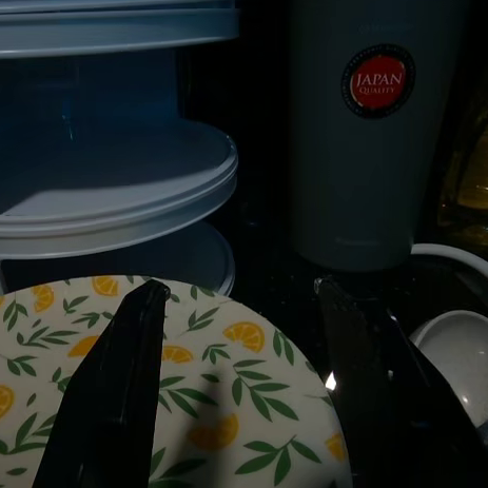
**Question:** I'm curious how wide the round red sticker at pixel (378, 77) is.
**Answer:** 1.7 in.

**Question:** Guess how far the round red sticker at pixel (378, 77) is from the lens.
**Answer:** 10.9 in.

